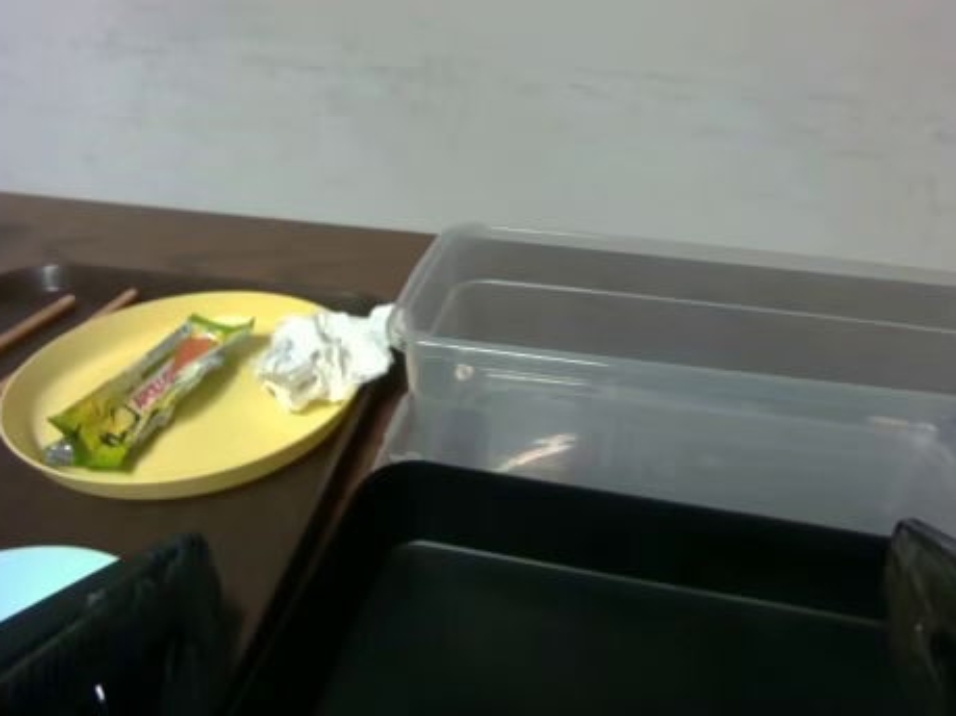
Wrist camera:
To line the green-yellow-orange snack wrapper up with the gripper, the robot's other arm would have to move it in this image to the right.
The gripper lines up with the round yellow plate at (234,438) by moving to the left.
